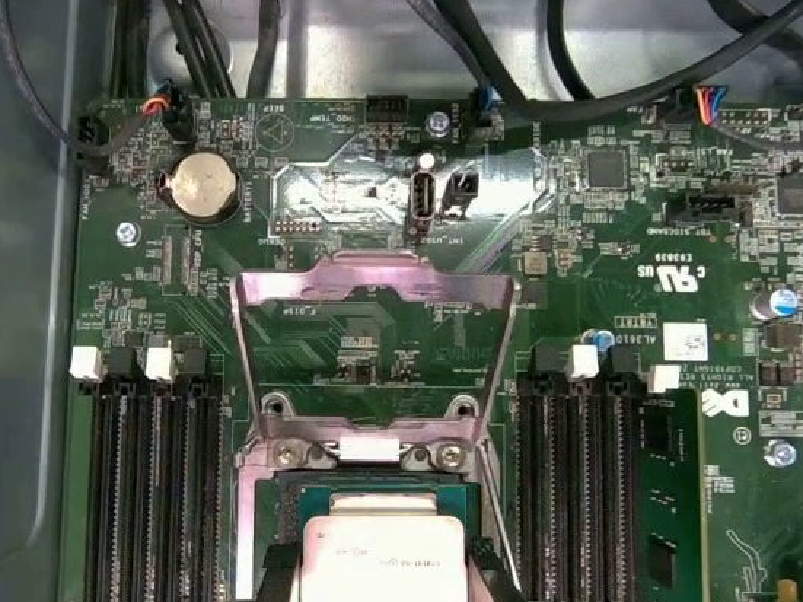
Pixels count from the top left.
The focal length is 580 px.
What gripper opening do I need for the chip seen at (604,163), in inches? 0.4 inches
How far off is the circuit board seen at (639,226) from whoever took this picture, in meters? 0.175 meters
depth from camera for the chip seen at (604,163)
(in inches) 7.0 inches
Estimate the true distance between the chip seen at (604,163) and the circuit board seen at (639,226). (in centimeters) 2.2 centimeters
